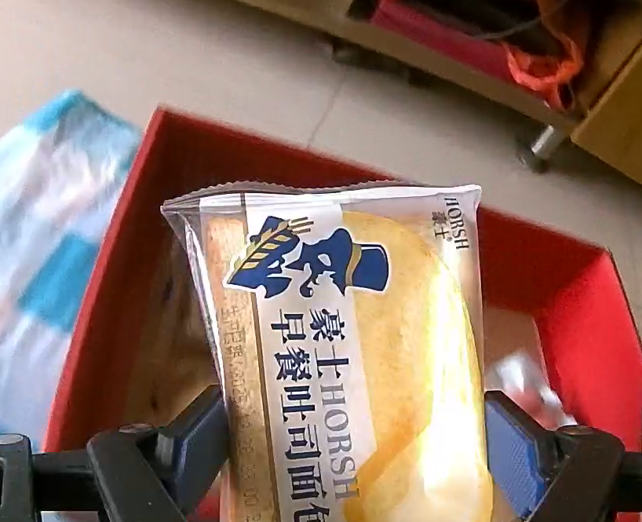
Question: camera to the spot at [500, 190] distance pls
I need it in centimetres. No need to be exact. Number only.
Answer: 93

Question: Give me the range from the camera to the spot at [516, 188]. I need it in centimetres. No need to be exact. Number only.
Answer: 94

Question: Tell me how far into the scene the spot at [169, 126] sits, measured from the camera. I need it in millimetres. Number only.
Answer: 281

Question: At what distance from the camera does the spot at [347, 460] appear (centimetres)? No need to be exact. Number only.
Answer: 13

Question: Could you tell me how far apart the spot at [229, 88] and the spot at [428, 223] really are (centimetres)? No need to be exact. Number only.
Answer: 77

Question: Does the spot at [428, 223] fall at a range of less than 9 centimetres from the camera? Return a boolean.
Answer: False

